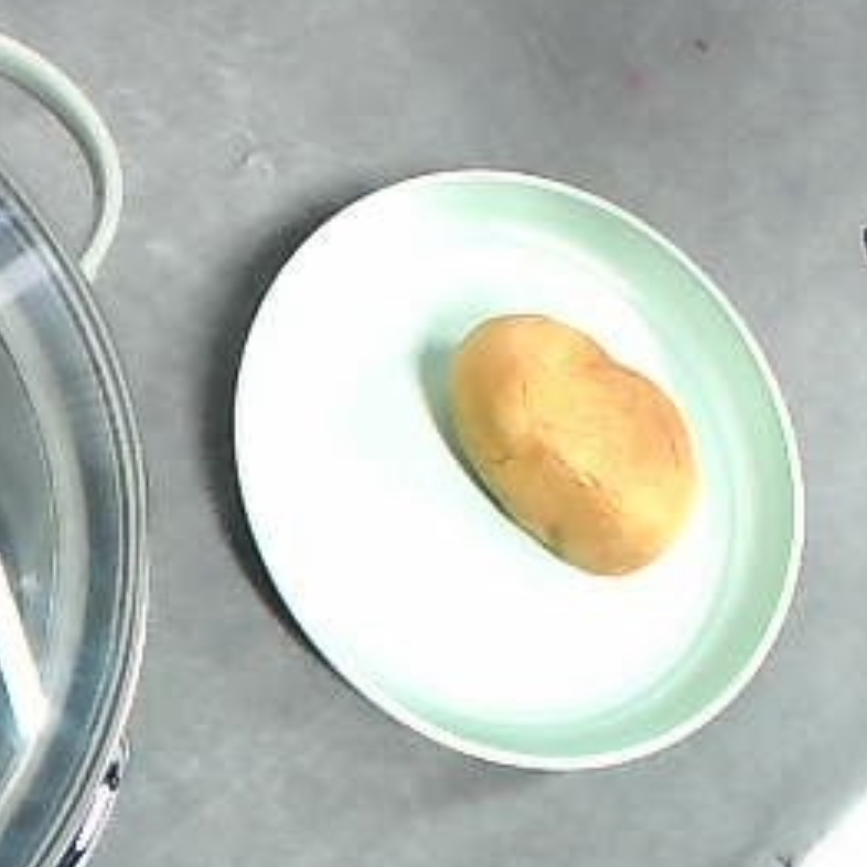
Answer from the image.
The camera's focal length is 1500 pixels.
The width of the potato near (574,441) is 62 mm.
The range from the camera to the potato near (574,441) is 476 mm.
